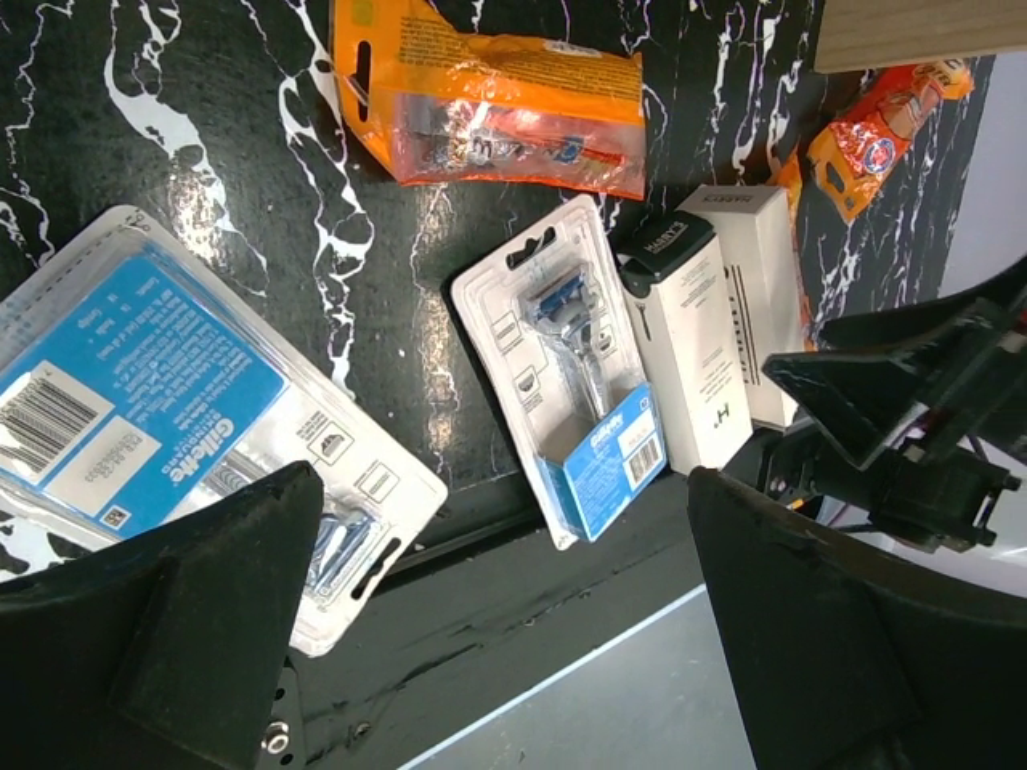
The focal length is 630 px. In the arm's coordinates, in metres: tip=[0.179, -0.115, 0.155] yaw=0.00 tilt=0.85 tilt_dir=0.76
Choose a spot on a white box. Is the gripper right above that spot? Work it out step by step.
White box: pixel (671, 273)
Spot straight below the gripper: (287, 350)
Offset right in the picture ~ 0.202 m
Offset up in the picture ~ 0.020 m
Picture right, in the arm's axes = (cos(yaw), sin(yaw)) = (cos(0.00), sin(0.00)) = (1.000, 0.000)
Picture up, in the arm's axes = (-sin(yaw), cos(yaw)) = (0.000, 1.000)
Move = offset right * picture right + offset up * picture up = 0.202 * (1.000, 0.000) + 0.020 * (0.000, 1.000) = (0.202, 0.020) m
New position = tip + move = (0.179, -0.115) + (0.202, 0.020) = (0.381, -0.095) m
Distance to move = sqrt(0.202**2 + 0.020**2) = 0.203 m
Lined up (within 0.02 m)? 0.203 >= 0.02, so no
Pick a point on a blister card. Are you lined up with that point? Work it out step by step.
Blister card: pixel (539, 305)
Spot straight below the gripper: (287, 350)
Offset right in the picture ~ 0.128 m
Offset up in the picture ~ 0.006 m
Picture right, in the arm's axes = (cos(yaw), sin(yaw)) = (cos(0.00), sin(0.00)) = (1.000, 0.000)
Picture up, in the arm's axes = (-sin(yaw), cos(yaw)) = (0.000, 1.000)
Move = offset right * picture right + offset up * picture up = 0.128 * (1.000, 0.000) + 0.006 * (0.000, 1.000) = (0.128, 0.006) m
New position = tip + move = (0.179, -0.115) + (0.128, 0.006) = (0.307, -0.109) m
Distance to move = sqrt(0.128**2 + 0.006**2) = 0.128 m
Lined up (within 0.02 m)? 0.128 >= 0.02, so no
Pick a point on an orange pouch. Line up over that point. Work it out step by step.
Orange pouch: pixel (446, 105)
Spot straight below the gripper: (287, 350)
Offset right in the picture ~ 0.066 m
Offset up in the picture ~ 0.096 m
Picture right, in the arm's axes = (cos(yaw), sin(yaw)) = (cos(0.00), sin(0.00)) = (1.000, 0.000)
Picture up, in the arm's axes = (-sin(yaw), cos(yaw)) = (0.000, 1.000)
Move = offset right * picture right + offset up * picture up = 0.066 * (1.000, 0.000) + 0.096 * (0.000, 1.000) = (0.066, 0.096) m
New position = tip + move = (0.179, -0.115) + (0.066, 0.096) = (0.245, -0.019) m
Distance to move = sqrt(0.066**2 + 0.096**2) = 0.116 m
Lined up to begin with (within 0.02 m)? 0.116 >= 0.02, so no
